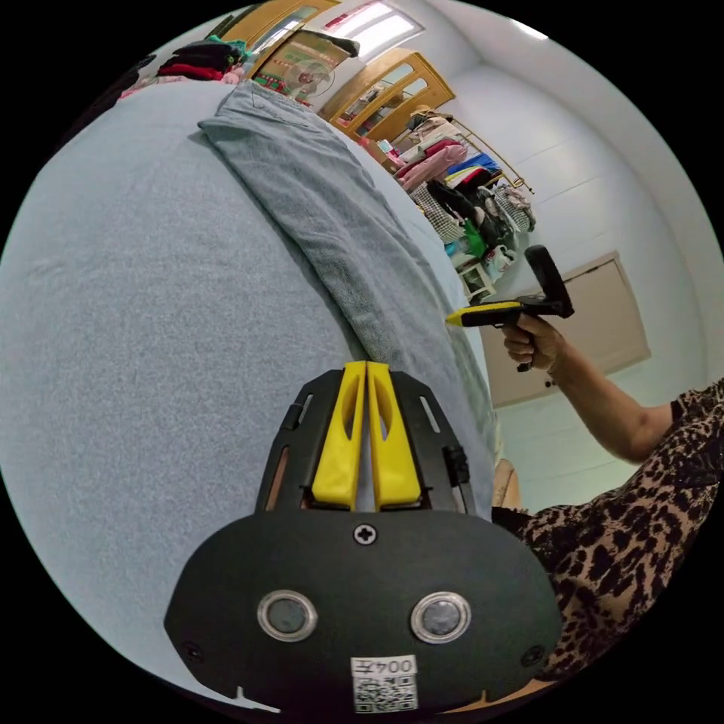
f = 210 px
Seen from the camera, the surface at (286, 485) lies at a depth of 6.2 centimetres.
The 3D distance between the surface at (388, 280) and the surface at (286, 485) comes to 25.1 centimetres.
The 3D distance between the surface at (297, 204) and the surface at (390, 271) comes to 14.4 centimetres.
